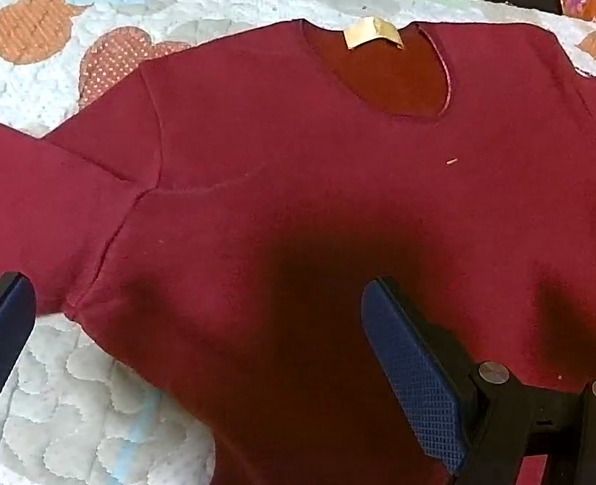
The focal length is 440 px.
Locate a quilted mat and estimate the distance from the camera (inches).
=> (x=75, y=430), 6.4 inches
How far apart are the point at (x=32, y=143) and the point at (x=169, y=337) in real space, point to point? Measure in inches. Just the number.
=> 4.7
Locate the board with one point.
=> Not in frame
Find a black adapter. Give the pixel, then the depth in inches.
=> Not in the image
